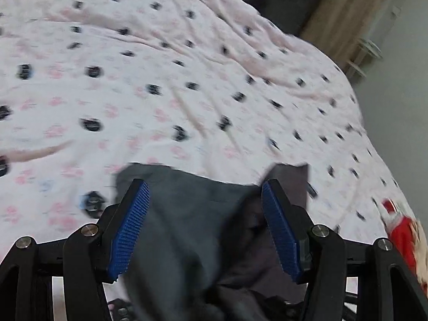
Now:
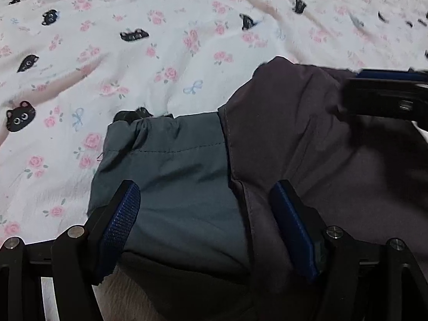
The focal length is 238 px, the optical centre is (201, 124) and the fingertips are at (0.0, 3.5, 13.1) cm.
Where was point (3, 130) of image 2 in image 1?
out of view
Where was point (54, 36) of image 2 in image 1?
[28, 97]
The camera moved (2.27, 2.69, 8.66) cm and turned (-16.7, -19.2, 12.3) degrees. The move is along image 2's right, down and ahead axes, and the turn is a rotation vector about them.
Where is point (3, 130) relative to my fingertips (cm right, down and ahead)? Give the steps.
In image 1: out of view, so can't triangulate
Estimated depth ≈ 15.2 cm
Right of the camera ≈ -17.1 cm
Down from the camera ≈ 0.6 cm
Offset = (right, down, depth) - fingertips = (-17.1, 0.6, 15.2) - (0.0, 3.5, 13.1) = (-17.1, -2.9, 2.1) cm
Would closing now pinch that exact spot? no
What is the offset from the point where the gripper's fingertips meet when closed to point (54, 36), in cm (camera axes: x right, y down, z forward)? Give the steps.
In image 1: (28, 97)
Lens distortion: too large to triangulate
Estimated depth ≈ 24.4 cm
Right of the camera ≈ -18.6 cm
Down from the camera ≈ -11.1 cm
Offset = (right, down, depth) - fingertips = (-18.6, -11.1, 24.4) - (0.0, 3.5, 13.1) = (-18.6, -14.6, 11.3) cm
Would closing now pinch that exact spot? no
